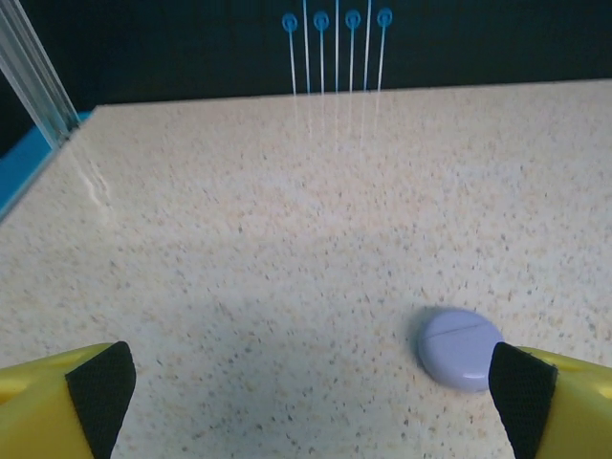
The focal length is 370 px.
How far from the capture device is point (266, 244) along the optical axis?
0.986 ft

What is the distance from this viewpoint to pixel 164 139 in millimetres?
426

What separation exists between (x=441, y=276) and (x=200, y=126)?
32.3 cm

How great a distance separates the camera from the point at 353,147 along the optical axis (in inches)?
15.46

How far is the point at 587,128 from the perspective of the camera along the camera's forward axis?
1.299 feet

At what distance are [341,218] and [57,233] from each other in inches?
9.75

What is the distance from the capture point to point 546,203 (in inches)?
12.49

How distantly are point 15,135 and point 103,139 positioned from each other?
0.387ft

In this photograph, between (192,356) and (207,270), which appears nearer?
(192,356)

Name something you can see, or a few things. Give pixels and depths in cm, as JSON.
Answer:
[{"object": "lavender case", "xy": [461, 347], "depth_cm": 20.7}]

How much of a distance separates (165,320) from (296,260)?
102 mm

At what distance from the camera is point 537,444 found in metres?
0.077

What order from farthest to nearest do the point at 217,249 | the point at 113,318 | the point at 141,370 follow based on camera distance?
1. the point at 217,249
2. the point at 113,318
3. the point at 141,370

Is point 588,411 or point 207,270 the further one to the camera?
point 207,270

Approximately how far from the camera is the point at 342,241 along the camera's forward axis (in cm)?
29.8

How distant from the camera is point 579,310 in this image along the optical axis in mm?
243

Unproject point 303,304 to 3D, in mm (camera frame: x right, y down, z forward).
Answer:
(-2, 52, 258)

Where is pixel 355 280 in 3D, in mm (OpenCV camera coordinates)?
(36, 37, 270)
